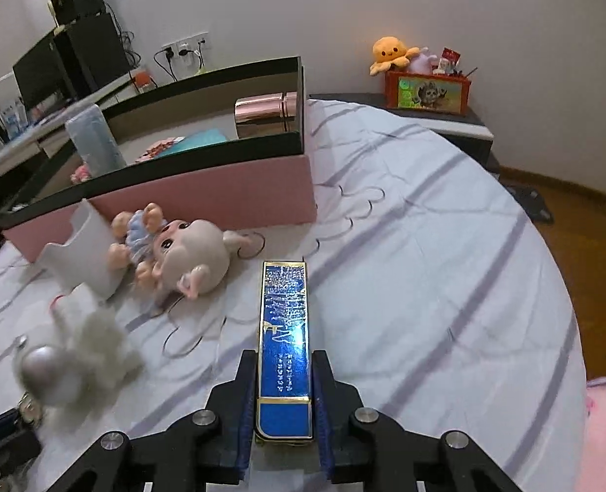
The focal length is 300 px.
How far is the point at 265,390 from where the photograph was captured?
0.319ft

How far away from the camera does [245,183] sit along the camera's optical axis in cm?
16.4

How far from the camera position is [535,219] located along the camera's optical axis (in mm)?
1117

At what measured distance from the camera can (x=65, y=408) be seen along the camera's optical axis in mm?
110

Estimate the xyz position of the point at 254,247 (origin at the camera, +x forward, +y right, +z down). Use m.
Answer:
(0.174, -0.028, 0.001)

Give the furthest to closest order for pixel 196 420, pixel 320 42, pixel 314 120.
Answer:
pixel 320 42, pixel 314 120, pixel 196 420

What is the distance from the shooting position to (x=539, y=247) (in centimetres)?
15.0

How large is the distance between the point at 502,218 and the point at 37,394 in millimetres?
284

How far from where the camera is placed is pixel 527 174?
130.0cm

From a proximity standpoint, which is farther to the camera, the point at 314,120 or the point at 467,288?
the point at 314,120

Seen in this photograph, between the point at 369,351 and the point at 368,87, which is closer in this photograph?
the point at 369,351

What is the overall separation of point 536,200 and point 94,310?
5.649ft

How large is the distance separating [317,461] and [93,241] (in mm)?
167

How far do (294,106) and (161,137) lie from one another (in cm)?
19.3

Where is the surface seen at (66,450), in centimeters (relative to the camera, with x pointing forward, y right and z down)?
(9.2, -12.2, 10.1)

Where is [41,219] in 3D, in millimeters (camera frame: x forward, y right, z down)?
(172, -203, -30)

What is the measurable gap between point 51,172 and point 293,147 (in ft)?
0.944

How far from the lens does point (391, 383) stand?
0.360ft

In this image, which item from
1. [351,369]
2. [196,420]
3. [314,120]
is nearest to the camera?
[196,420]

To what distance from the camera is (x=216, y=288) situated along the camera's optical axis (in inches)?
6.17

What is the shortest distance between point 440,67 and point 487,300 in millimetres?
1259

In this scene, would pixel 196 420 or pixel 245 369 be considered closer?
pixel 196 420

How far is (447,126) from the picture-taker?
3.080 feet
